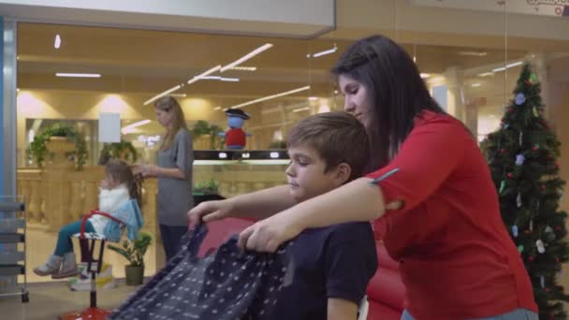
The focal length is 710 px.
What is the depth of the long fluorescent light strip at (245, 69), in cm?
776.2
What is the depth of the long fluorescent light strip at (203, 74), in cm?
768.8
